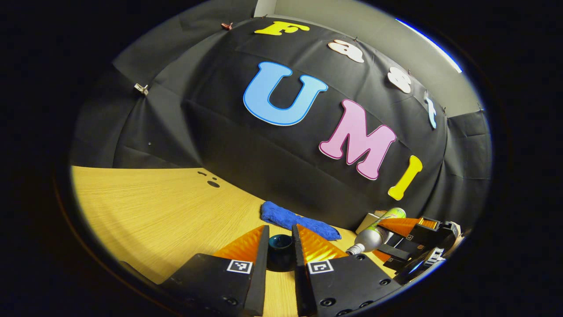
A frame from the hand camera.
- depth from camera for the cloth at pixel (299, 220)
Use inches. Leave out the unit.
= 20.3
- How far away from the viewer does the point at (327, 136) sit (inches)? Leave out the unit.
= 24.7
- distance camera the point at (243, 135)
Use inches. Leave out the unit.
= 24.6
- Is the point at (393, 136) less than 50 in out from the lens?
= Yes.
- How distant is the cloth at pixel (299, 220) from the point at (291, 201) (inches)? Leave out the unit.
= 6.4
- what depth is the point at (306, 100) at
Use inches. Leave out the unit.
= 23.9
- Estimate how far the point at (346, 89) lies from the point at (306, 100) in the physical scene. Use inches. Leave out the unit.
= 10.2
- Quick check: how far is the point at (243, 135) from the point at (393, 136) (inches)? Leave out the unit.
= 32.5
